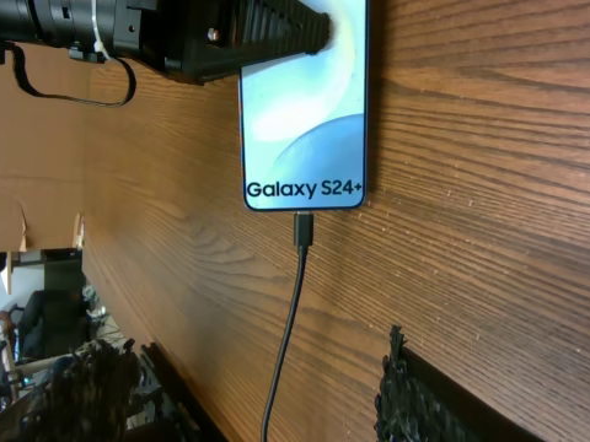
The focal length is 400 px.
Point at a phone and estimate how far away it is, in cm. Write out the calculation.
Pixel: (302, 91)
Edge pixels: (240, 105), (366, 105)
Apparent size = 366 - 240 = 126 px
Actual size ≈ 7.3 cm
Distance from the camera = focal length * actual size / apparent size = 400 * 7.3 / 126 = 23.2 cm
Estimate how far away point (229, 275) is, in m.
0.395
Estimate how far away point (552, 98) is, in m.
0.178
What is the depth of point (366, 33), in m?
0.219
